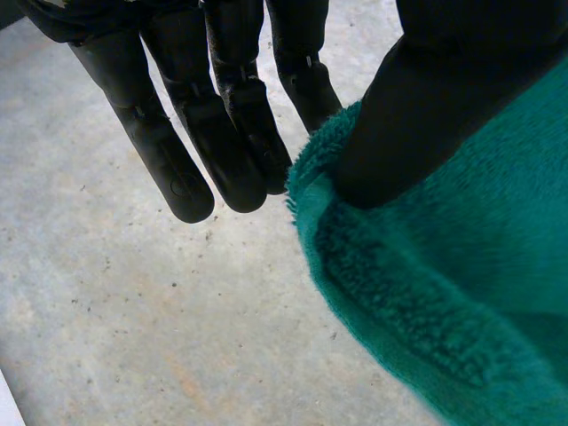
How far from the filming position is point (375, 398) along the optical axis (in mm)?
498

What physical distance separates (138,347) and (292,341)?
0.838 ft

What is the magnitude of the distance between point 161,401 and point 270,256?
28.3cm

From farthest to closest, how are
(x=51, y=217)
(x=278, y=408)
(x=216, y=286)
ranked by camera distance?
1. (x=51, y=217)
2. (x=216, y=286)
3. (x=278, y=408)

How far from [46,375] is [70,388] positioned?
5.1cm

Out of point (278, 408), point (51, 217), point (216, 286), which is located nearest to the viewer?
point (278, 408)

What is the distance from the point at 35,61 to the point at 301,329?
102.1 centimetres

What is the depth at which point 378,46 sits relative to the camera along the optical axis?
2.681 feet

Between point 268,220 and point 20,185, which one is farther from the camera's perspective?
point 20,185

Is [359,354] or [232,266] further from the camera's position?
[232,266]

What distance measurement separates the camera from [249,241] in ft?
2.073

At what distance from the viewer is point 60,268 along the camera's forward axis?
0.655m

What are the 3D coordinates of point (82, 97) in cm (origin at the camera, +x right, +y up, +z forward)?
(-50.9, 29.9, 86.8)

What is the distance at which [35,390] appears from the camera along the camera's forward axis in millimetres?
560

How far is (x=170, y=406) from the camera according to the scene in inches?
20.65

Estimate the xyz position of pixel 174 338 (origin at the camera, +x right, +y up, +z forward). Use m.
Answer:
(-0.181, -0.201, 0.570)

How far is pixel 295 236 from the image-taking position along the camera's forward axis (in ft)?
2.055

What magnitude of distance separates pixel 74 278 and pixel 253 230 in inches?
13.58

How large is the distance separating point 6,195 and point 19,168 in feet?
0.236

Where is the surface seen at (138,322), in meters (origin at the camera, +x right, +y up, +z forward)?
(-0.250, -0.181, 0.589)

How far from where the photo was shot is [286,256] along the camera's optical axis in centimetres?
61.1

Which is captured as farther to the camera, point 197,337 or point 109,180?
point 109,180

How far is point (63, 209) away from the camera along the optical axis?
71.6 centimetres
